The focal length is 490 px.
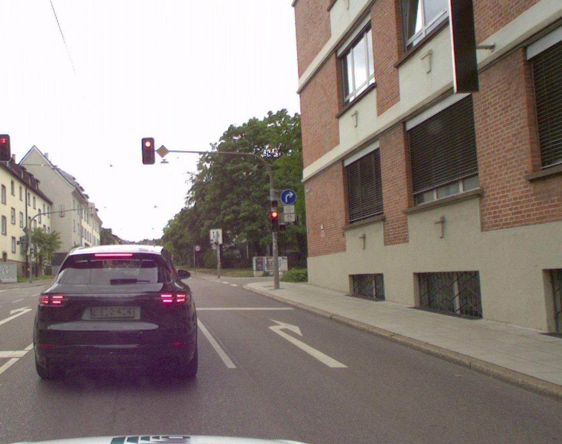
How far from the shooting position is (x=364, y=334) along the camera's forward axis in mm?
9727

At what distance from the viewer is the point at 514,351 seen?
7792 mm

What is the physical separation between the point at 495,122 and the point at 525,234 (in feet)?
7.10

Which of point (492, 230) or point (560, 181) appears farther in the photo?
point (492, 230)

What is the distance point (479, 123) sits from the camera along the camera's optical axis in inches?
432

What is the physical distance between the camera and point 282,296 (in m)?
16.5

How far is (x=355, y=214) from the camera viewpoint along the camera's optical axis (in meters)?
16.9

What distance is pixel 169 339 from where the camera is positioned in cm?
527

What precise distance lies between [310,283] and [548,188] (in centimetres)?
1196

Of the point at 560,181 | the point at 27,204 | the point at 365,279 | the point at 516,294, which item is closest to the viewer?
the point at 560,181

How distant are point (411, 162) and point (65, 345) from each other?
10.5 metres

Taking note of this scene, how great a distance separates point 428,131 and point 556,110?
140 inches

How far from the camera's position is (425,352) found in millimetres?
8184

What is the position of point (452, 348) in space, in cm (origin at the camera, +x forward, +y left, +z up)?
(801, -232, -185)

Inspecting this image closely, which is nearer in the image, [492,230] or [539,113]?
[539,113]

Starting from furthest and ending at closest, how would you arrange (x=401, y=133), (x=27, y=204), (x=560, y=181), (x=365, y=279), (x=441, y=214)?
(x=27, y=204) → (x=365, y=279) → (x=401, y=133) → (x=441, y=214) → (x=560, y=181)

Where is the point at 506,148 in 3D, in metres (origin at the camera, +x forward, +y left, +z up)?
(10.29, -3.75, 1.25)

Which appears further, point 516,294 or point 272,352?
point 516,294

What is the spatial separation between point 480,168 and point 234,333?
5675 millimetres

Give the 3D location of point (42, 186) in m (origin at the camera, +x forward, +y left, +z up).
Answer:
(62.82, 33.16, 5.16)

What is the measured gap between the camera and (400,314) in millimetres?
11473

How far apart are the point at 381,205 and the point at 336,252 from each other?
329 cm

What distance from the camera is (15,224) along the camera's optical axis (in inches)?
1753
